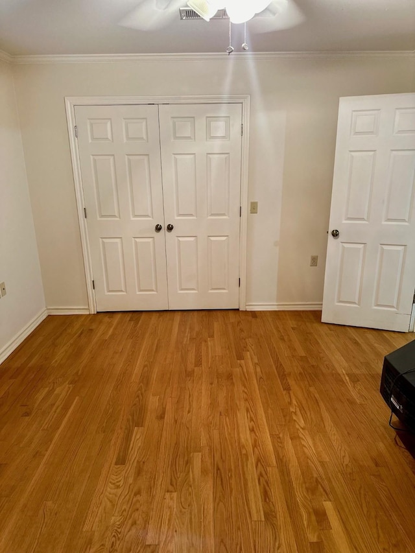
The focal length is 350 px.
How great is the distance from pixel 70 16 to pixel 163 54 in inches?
36.8

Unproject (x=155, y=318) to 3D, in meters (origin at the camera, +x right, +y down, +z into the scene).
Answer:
(-0.53, 0.42, 3.48)

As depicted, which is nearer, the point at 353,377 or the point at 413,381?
the point at 413,381

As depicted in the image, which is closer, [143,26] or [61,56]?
[143,26]

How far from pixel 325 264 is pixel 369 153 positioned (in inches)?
42.3

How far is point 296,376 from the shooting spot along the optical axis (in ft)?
8.23

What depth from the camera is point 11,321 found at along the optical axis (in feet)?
9.84

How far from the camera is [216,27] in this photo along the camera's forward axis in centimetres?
234

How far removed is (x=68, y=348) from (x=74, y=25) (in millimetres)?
2399

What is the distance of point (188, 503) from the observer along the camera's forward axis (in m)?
1.59

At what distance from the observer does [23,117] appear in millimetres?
3088

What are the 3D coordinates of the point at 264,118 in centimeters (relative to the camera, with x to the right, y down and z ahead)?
(52, -143, 312)

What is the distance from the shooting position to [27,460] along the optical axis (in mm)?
1825

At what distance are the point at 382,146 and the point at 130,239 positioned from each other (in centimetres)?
239

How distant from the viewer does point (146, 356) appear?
279 cm

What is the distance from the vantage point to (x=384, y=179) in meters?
2.90

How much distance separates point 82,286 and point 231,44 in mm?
2560

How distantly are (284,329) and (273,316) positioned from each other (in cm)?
29

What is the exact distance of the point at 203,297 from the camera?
11.9 feet

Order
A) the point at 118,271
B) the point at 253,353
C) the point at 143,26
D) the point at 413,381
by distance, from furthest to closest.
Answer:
the point at 118,271 > the point at 253,353 > the point at 143,26 > the point at 413,381

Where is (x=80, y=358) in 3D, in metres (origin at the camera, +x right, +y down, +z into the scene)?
(-1.03, 0.66, 2.80)

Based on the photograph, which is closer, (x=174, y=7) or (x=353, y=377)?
(x=174, y=7)

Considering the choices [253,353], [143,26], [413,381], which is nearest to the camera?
[413,381]
